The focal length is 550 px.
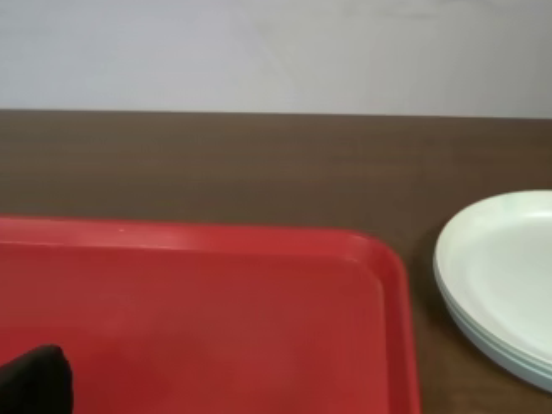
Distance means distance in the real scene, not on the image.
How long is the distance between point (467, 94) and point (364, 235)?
0.300 metres

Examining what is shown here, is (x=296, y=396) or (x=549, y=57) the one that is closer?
(x=296, y=396)

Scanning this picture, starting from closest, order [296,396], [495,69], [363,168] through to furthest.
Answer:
[296,396] < [363,168] < [495,69]

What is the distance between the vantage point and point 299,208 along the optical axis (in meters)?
0.452

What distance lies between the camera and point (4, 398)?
8.2cm

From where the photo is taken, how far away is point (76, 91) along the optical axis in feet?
2.096

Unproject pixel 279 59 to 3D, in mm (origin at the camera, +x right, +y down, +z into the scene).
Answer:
(5, -163, 594)

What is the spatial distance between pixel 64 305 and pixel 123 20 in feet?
1.138

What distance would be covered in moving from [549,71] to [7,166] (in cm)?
56.6

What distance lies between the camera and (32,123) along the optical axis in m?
0.618

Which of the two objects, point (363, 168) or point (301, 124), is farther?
point (301, 124)

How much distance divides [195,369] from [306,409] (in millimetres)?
67

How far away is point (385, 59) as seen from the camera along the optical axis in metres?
0.581

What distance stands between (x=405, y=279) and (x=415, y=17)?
13.04 inches

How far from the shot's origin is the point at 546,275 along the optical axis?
36.0cm

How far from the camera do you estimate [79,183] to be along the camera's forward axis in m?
0.501

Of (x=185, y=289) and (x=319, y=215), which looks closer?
(x=185, y=289)

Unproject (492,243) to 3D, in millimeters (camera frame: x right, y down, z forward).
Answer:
(158, 27, 385)

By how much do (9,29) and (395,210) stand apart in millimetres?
463

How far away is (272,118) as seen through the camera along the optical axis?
0.614 metres

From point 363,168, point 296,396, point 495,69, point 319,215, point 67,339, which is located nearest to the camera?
point 296,396

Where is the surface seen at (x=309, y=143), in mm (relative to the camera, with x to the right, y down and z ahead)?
(36, -66, 557)

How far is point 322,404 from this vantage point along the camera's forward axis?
28.9 cm
